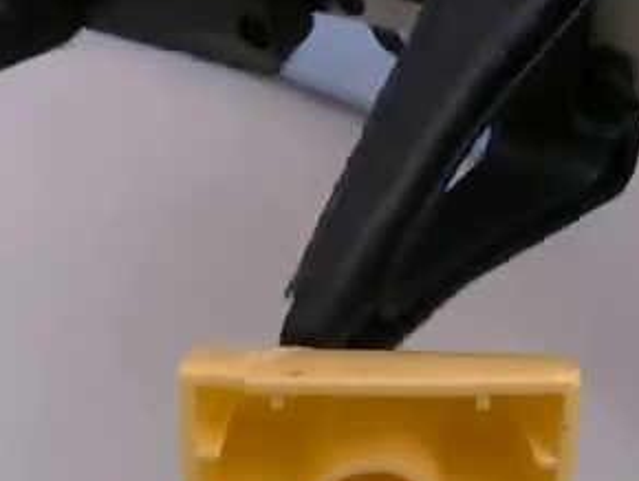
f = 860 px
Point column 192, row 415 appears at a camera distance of 3 in.
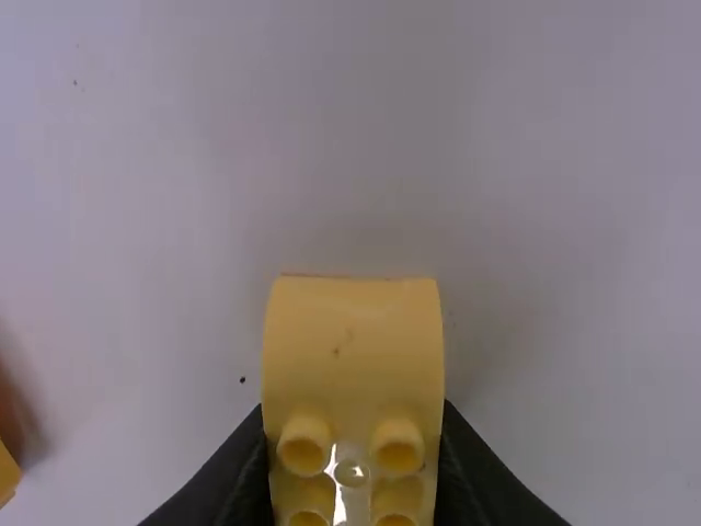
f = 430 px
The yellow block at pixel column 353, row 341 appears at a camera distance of 3 in.
